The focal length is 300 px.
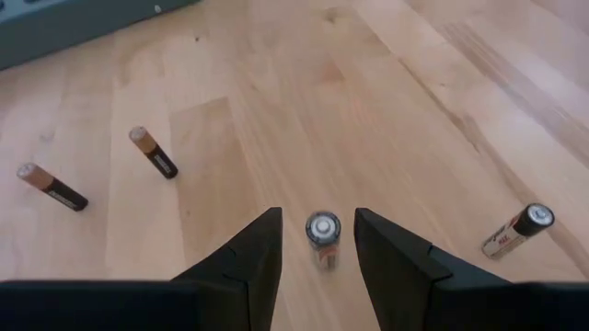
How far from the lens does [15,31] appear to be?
279 mm

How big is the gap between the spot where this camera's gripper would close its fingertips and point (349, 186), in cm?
7.4

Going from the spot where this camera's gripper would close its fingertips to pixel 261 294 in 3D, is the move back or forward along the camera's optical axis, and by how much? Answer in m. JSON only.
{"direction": "back", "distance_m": 0.042}

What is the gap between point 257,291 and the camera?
6.2cm

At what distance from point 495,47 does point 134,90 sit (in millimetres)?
298

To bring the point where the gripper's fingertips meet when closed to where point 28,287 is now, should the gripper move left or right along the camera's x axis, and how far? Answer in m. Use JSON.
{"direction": "left", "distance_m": 0.041}

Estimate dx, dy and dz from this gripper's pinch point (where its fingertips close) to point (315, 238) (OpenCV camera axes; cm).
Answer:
(-0.3, 0.8, 0.7)

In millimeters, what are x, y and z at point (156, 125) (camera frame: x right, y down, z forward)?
(-107, -33, 228)

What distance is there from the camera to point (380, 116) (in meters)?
0.208

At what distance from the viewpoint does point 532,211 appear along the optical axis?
0.384 feet

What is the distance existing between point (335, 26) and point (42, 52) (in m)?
0.292

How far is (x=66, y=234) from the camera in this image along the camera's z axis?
7.23 inches

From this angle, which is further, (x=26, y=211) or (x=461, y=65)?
(x=461, y=65)

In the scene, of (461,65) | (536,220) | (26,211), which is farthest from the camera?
(461,65)

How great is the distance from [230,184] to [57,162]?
0.138 m

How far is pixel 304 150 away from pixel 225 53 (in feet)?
0.438

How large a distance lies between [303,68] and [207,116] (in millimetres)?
86

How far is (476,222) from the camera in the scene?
15.9cm

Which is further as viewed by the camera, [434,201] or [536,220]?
[434,201]

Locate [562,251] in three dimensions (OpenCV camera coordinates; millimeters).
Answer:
(132, 41, 147)

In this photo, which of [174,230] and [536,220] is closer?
[536,220]

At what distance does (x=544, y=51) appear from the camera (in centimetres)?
22.5

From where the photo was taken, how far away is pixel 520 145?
182 millimetres

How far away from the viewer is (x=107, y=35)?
1.010 ft

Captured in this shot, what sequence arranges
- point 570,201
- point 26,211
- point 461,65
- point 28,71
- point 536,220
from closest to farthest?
point 536,220 → point 570,201 → point 26,211 → point 461,65 → point 28,71

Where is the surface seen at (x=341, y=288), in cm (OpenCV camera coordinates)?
(2.2, 6.0, 14.9)

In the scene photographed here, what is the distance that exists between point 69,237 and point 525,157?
11.11 inches
